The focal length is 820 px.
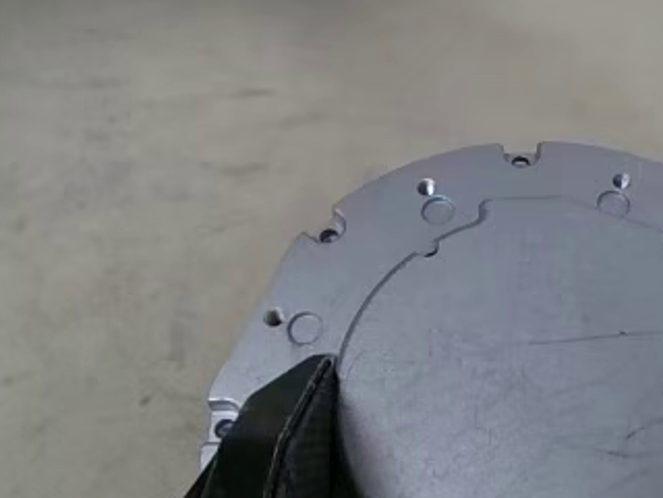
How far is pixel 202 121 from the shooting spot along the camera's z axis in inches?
6.72

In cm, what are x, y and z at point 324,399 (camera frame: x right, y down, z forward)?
(-0.1, 1.8, 9.7)

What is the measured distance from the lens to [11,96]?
17.9cm

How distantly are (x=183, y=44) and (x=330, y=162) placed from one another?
0.150ft

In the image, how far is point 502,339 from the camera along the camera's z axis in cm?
10.1

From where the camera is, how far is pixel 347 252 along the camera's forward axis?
0.12m

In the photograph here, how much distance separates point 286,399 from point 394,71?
98mm

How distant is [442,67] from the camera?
0.17 m

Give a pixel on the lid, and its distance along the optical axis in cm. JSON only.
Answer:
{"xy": [548, 384], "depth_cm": 9.7}

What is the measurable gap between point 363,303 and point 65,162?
0.08 m

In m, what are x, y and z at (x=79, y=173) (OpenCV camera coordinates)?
(-0.048, -0.015, 0.166)

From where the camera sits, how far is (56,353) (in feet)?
0.48

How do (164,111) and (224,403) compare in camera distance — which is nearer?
(224,403)

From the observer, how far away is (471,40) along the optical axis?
0.575ft

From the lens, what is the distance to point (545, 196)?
4.45 inches

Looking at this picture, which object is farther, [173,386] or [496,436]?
[173,386]

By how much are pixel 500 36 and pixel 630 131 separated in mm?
37
